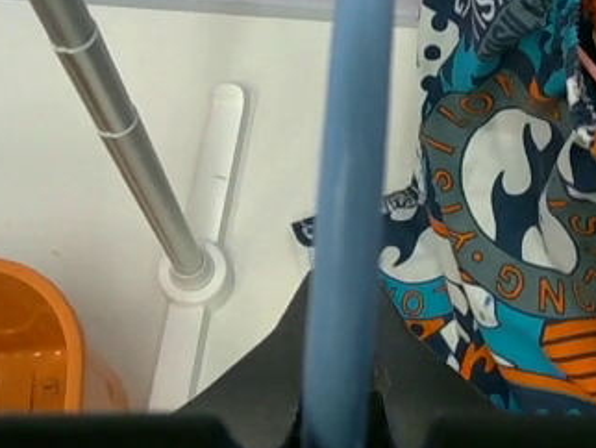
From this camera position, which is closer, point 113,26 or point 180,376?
point 180,376

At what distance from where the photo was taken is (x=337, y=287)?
0.253 ft

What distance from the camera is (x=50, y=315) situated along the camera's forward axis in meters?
0.494

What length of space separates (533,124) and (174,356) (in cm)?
33.1

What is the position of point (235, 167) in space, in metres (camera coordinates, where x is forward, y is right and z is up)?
(0.643, -0.054, 0.050)

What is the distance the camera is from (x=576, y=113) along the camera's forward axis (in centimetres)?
27.7

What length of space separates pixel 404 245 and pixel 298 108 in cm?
16.8

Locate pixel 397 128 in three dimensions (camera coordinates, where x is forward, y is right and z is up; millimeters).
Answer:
(654, 91, 87)

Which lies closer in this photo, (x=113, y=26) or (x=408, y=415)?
(x=408, y=415)

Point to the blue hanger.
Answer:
(348,169)

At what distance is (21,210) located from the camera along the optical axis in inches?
25.74

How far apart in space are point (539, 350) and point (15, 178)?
476mm

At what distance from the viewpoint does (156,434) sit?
0.112ft

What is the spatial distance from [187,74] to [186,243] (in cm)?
23.9

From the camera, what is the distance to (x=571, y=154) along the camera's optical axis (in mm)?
314

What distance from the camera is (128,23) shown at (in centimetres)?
73.4

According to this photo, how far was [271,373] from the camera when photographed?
9.2 centimetres

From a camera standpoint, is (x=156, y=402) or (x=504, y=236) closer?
(x=504, y=236)
